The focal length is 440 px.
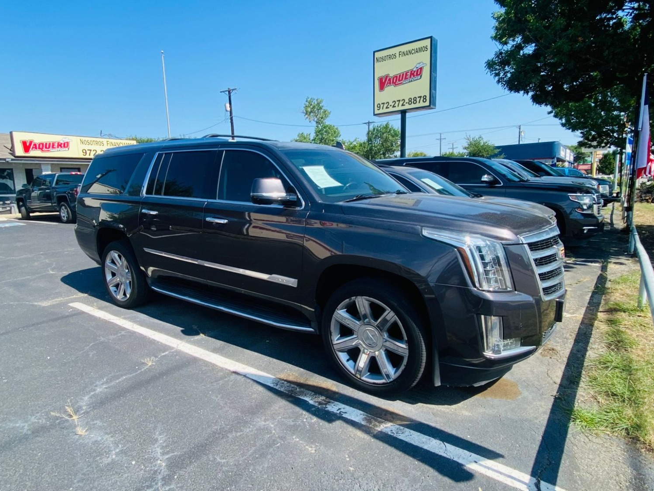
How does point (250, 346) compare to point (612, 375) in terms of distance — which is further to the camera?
point (250, 346)

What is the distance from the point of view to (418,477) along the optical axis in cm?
242

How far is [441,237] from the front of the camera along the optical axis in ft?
9.47

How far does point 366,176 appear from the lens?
171 inches

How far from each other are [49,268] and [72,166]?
67.0ft

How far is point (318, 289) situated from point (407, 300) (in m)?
0.79

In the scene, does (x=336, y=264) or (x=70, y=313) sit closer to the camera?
(x=336, y=264)

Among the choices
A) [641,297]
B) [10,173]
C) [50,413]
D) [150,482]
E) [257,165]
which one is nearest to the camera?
[150,482]

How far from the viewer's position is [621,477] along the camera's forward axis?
7.89 ft

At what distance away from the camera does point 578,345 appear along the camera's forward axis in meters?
4.16

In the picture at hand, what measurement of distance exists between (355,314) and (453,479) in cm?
127

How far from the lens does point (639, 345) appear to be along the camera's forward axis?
397 centimetres

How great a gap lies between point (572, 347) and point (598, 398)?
0.99m

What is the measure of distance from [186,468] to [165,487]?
0.52ft

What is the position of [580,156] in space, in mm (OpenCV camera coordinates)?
(44387, -15646, 77538)

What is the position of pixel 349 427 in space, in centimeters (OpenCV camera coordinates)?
(15, 119, 288)

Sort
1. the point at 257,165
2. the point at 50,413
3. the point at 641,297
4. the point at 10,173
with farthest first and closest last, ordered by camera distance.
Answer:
1. the point at 10,173
2. the point at 641,297
3. the point at 257,165
4. the point at 50,413

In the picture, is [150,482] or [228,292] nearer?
[150,482]

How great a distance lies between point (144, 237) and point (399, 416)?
3.38 meters

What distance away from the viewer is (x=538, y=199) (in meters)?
8.23

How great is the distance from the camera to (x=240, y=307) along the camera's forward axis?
404cm

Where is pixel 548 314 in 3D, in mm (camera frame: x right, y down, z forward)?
(1508, 473, 3021)

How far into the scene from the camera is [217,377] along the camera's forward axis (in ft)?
11.7
